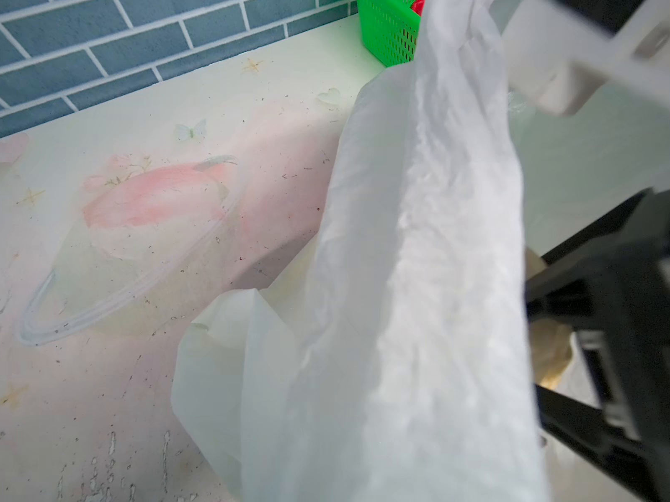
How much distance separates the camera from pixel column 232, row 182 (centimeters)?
Approximately 36.1 centimeters.
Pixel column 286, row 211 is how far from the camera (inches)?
Its depth is about 13.4 inches.
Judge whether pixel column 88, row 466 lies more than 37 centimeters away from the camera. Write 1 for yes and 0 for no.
0
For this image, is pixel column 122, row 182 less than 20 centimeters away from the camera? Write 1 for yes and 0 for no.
0
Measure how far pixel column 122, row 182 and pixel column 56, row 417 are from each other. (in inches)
Around 9.6 inches.
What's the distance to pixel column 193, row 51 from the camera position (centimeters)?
It's 46.5 centimeters away.
